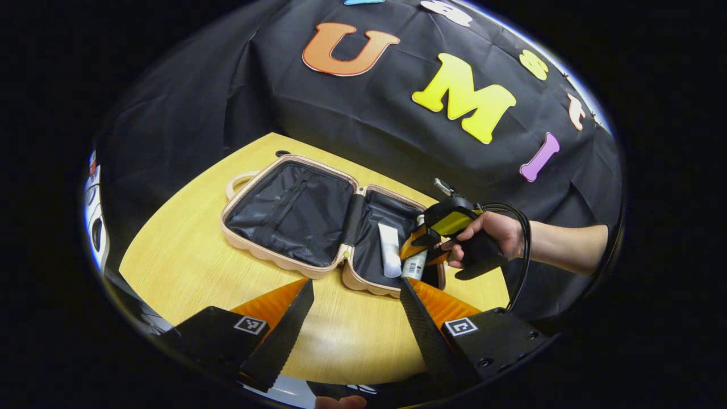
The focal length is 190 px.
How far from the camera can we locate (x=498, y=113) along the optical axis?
40.8 centimetres

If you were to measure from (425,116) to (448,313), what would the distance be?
58.7 cm

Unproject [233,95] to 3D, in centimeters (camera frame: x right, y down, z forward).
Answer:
(-46.2, -45.1, 39.3)

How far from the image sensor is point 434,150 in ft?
1.83

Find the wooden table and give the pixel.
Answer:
(182, 267)

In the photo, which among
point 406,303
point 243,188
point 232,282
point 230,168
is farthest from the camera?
point 230,168

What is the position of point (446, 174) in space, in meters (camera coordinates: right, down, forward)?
(0.314, -0.137, 0.617)

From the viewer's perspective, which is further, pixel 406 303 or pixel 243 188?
pixel 243 188

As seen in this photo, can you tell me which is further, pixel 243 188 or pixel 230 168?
pixel 230 168

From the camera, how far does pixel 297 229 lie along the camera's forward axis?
0.28 m

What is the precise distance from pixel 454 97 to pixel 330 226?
56.8 cm

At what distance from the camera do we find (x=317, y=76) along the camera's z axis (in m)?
0.41

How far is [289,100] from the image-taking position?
0.47 meters

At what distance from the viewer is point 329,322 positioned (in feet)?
0.74

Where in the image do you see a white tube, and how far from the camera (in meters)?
[388, 258], 0.339 meters

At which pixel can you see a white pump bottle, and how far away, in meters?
(416,264), 0.311 meters

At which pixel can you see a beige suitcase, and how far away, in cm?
(243, 241), 20.9 cm

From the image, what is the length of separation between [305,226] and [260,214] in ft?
0.27

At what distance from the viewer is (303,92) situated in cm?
45.3

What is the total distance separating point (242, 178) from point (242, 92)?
17.92 inches

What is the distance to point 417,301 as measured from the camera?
0.10 m
